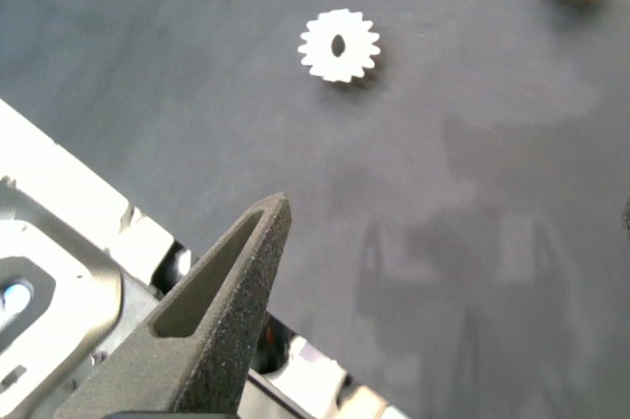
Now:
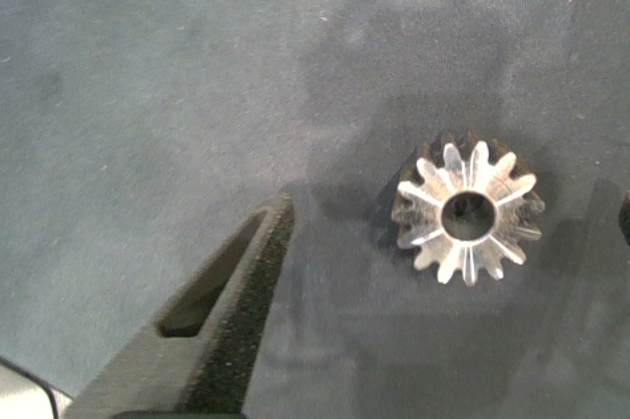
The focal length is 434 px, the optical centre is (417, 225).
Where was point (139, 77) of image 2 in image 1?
[197, 24]
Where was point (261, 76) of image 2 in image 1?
[252, 16]
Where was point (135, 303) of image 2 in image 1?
[182, 149]
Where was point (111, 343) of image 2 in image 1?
[166, 177]
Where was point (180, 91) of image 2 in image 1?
[215, 28]
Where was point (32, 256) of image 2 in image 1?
[135, 125]
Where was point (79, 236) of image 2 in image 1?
[159, 110]
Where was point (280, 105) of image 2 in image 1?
[260, 28]
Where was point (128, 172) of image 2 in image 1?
[188, 71]
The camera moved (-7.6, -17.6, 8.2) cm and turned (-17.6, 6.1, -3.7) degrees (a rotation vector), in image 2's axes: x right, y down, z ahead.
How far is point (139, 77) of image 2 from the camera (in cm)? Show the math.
Match in image 1: (197, 24)
Lens distortion: small
Corrected for the turn = (197, 24) rotated by (17.6, -6.1, 3.7) degrees = (93, -219)
Disparity in y = -219 − 77 = -296 px
Pixels from centre = -219 − 225 = -444 px
Depth = (focal length × move down − pixels from centre × move ahead) ÷ disparity = (434 × (-17.6) − (-444) × 8.2) ÷ (-296) = (-7638.4 − (-3640.8)) ÷ (-296) = -3997.6 ÷ (-296) = 13.5 cm
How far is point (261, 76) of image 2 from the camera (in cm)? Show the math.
Match in image 1: (252, 16)
Lens distortion: small
Corrected for the turn = (252, 16) rotated by (17.6, -6.1, 3.7) degrees = (170, -221)
Disparity in y = -221 − 76 = -297 px
Pixels from centre = -221 − 225 = -446 px
Depth = (focal length × move down − pixels from centre × move ahead) ÷ disparity = (434 × (-17.6) − (-446) × 8.2) ÷ (-297) = (-7638.4 − (-3657.2)) ÷ (-297) = -3981.2 ÷ (-297) = 13.4 cm
